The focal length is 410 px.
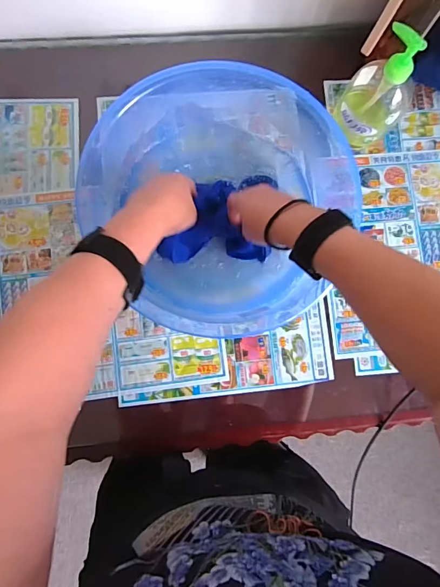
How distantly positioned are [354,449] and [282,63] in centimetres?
111.5

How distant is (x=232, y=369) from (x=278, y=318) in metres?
0.096

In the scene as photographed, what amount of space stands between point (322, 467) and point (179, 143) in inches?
43.64

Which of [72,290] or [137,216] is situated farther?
[137,216]

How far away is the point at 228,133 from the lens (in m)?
0.590

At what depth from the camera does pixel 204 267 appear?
1.749 ft

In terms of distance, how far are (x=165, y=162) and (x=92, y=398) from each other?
33.5 cm

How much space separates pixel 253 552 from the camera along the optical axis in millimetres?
238

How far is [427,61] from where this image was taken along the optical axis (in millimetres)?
584

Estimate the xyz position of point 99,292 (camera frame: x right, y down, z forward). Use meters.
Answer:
(-0.091, -0.001, 0.308)

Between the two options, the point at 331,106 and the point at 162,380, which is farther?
the point at 331,106

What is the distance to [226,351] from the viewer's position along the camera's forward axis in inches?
22.36

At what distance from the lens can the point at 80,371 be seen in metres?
0.285

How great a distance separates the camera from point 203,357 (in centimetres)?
56.6

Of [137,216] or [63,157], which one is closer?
[137,216]

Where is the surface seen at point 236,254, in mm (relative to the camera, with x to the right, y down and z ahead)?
(22, -52, 547)

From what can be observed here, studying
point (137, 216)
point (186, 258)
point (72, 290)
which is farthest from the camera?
point (186, 258)

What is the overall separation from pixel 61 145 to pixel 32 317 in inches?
16.13

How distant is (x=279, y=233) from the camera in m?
0.391

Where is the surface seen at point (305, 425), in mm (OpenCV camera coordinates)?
(117, 182, 564)

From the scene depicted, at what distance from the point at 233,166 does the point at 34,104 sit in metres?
0.304

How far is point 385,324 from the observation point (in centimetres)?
32.7

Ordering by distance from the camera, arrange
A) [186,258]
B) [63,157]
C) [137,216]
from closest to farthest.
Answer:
[137,216]
[186,258]
[63,157]
